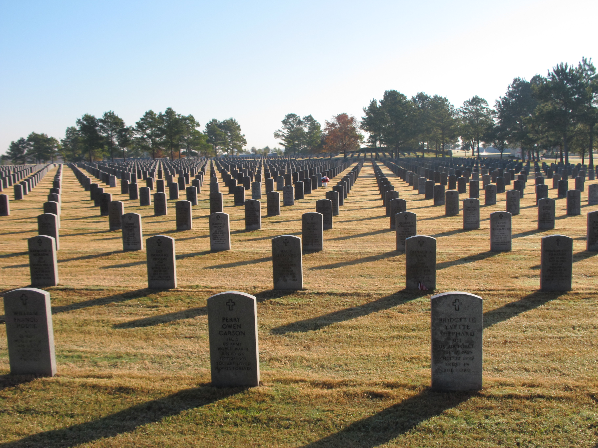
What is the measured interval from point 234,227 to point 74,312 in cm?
874

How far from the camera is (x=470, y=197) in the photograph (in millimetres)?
21469

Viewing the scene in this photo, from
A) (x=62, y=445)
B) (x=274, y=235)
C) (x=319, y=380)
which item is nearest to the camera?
(x=62, y=445)

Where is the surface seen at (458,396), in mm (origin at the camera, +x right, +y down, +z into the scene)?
(1719, 1858, 5227)

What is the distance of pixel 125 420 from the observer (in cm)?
495

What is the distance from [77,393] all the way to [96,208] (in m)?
19.3

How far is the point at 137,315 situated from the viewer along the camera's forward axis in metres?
8.12

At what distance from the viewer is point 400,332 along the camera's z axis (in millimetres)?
7078

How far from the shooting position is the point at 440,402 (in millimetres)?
5117

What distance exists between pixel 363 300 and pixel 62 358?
480 centimetres

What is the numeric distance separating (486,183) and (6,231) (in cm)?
2588

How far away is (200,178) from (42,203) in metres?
14.5

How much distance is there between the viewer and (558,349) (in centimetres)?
634

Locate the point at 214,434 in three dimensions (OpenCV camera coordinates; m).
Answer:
(-0.82, 2.03, 4.68)

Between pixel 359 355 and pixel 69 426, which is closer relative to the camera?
pixel 69 426

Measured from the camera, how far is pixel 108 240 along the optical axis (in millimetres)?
15008

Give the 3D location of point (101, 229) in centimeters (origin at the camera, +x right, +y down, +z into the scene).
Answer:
(-695, 19, 1711)

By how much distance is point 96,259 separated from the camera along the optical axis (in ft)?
40.3

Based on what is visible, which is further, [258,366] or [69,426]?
[258,366]

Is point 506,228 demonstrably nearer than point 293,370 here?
No

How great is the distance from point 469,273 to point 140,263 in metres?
7.53

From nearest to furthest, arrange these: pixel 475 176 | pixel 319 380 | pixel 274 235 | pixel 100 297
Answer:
pixel 319 380 → pixel 100 297 → pixel 274 235 → pixel 475 176

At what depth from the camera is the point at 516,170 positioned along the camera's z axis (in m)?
42.9
